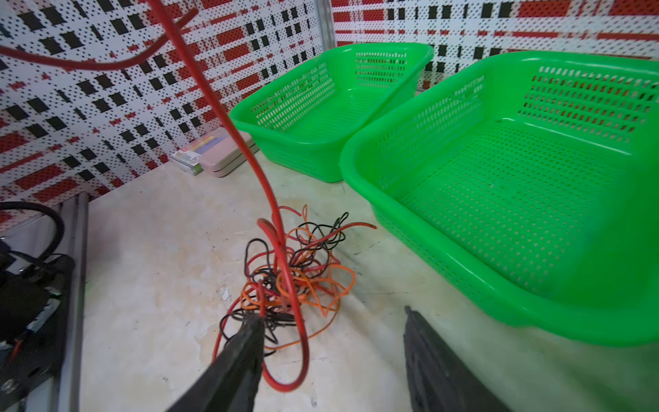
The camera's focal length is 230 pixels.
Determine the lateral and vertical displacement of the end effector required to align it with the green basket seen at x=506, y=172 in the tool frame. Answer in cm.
It's 24.5 cm to the right and 2.2 cm down.
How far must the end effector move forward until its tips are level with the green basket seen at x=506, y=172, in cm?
Roughly 24.9 cm ahead of the tips.
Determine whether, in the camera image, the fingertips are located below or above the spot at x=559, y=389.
In the camera image, the fingertips are above the spot at x=559, y=389.
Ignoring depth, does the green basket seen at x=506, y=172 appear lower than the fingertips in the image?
No.
